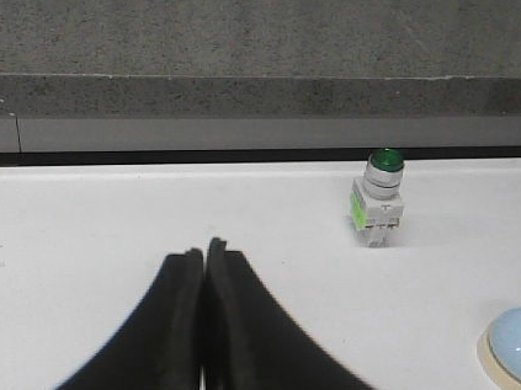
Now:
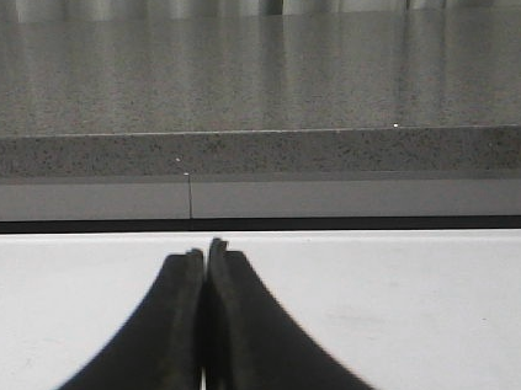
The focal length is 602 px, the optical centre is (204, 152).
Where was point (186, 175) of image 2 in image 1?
[11, 115]
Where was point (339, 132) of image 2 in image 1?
[170, 79]
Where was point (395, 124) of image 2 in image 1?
[225, 72]
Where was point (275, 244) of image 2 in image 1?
[106, 181]
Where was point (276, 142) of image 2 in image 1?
[107, 86]
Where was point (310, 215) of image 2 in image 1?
[142, 150]
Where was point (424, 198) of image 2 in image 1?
[247, 136]
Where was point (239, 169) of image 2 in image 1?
[69, 110]
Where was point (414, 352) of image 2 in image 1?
hidden
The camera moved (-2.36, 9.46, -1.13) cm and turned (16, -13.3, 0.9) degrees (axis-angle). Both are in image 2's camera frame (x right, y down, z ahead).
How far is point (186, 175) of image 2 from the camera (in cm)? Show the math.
Same point in image 1: (11, 115)
Lens distortion: small
With the camera's turn undone = (11, 115) rotated by (-16, 13.3, -0.9) degrees = (156, 286)
Parallax in y = 286 - 175 = 111 px
Pixels from centre = 286 - 152 = 134 px
Depth = (focal length * move down - pixels from centre * move ahead) / parallax = (602 * 9.46 - 134 * (-1.13)) / 111 = (5694.92 - (-151.42)) / 111 = 5846.34 / 111 = 52.7 cm
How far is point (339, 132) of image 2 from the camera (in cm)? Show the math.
Same point in image 1: (170, 79)
Lens distortion: small
With the camera's turn undone = (170, 79) rotated by (-16, 13.3, -0.9) degrees = (312, 249)
Parallax in y = 249 - 132 = 117 px
Pixels from centre = 249 - 152 = 97 px
Depth = (focal length * move down - pixels from centre * move ahead) / parallax = (602 * 9.46 - 97 * (-1.13)) / 117 = (5694.92 - (-109.61)) / 117 = 5804.53 / 117 = 49.6 cm
